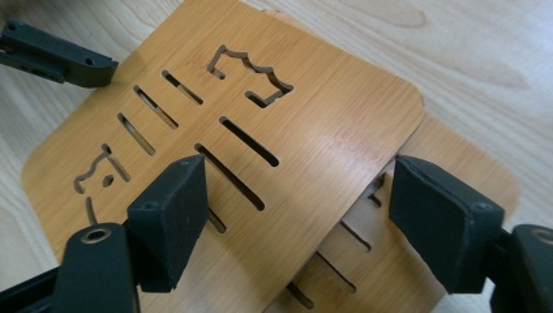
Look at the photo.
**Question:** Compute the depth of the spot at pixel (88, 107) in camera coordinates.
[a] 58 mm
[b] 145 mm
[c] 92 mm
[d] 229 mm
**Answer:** b

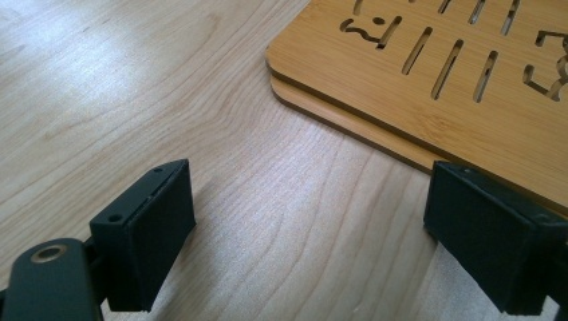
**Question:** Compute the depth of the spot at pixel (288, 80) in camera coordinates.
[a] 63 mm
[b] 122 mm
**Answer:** b

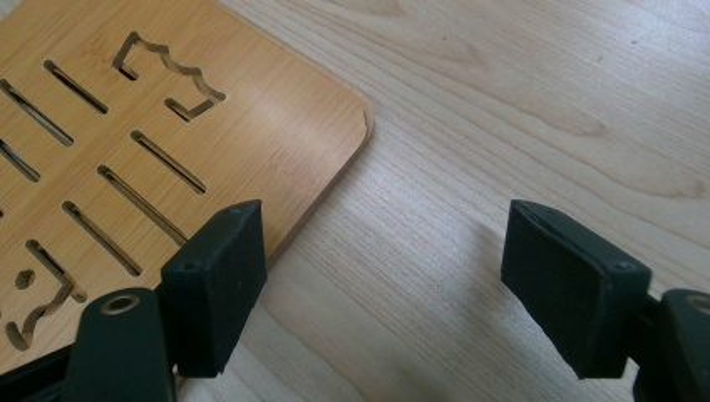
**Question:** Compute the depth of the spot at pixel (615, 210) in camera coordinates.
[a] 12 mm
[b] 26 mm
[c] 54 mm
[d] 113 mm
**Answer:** d

